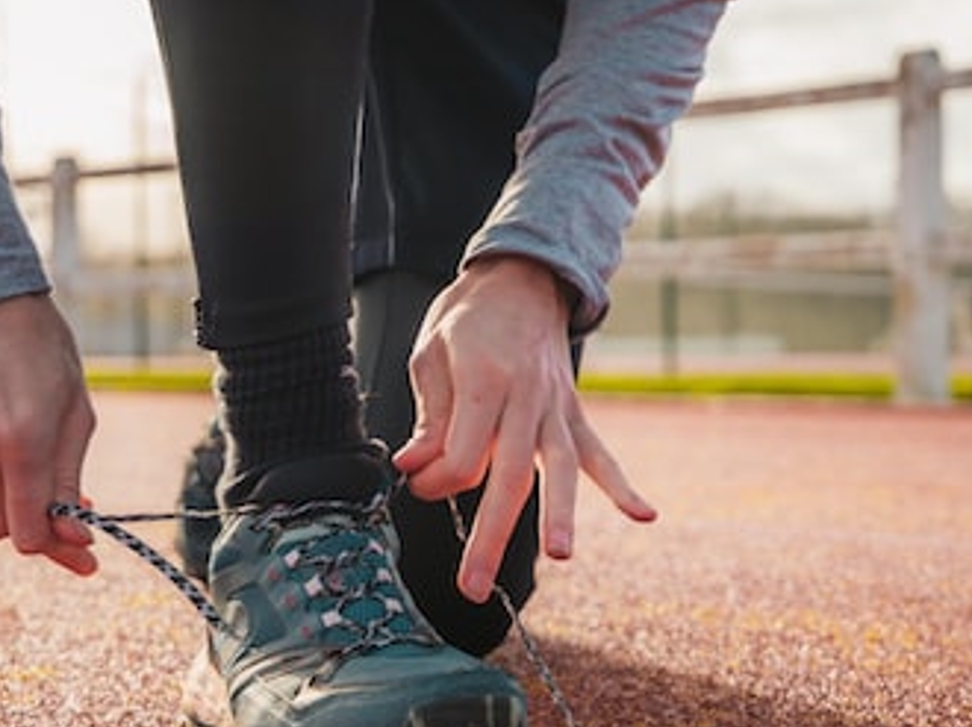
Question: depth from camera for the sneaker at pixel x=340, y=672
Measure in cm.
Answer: about 94 cm

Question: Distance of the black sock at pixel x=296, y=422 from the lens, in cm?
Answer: about 98 cm

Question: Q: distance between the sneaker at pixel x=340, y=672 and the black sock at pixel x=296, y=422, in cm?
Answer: about 10 cm

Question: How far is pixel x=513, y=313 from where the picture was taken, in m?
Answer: about 0.91 m

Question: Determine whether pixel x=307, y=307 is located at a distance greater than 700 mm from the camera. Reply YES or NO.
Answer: YES

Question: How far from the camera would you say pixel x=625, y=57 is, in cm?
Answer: about 106 cm

